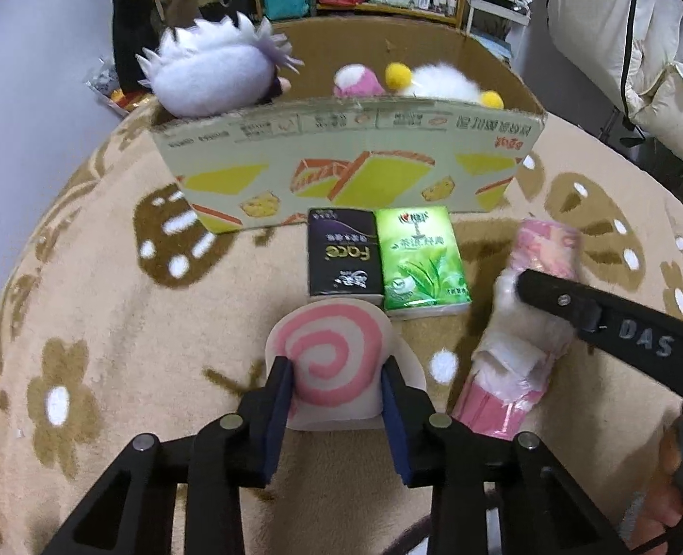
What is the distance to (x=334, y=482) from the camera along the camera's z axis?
0.147 m

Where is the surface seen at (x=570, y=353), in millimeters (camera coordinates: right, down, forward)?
(181, 58, 179)

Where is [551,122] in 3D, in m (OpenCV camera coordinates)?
(0.333, -0.250, 0.340)

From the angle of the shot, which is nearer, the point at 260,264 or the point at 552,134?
the point at 260,264

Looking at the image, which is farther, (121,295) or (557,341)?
(121,295)

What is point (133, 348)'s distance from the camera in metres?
0.176

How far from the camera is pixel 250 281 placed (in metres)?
0.205

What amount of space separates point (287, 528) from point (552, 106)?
164.0 cm

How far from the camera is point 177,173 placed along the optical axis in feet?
0.509

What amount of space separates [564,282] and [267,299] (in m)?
0.178

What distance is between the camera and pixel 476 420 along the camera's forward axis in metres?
0.142

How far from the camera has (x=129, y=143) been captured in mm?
312

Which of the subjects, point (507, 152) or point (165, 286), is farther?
point (165, 286)

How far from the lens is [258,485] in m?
0.058

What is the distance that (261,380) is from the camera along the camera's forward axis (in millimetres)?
173

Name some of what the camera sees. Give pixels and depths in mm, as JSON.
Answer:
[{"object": "black tissue pack", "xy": [344, 253], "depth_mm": 184}, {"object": "green tissue pack", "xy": [419, 263], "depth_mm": 178}, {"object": "beige patterned carpet", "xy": [97, 311], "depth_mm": 186}, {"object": "white-haired plush", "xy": [213, 76], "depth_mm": 102}, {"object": "open cardboard box", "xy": [349, 161], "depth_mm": 170}, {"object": "pink wrapped roll", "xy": [528, 311], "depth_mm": 140}]

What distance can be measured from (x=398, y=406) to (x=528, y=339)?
103 millimetres

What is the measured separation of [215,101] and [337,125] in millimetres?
64
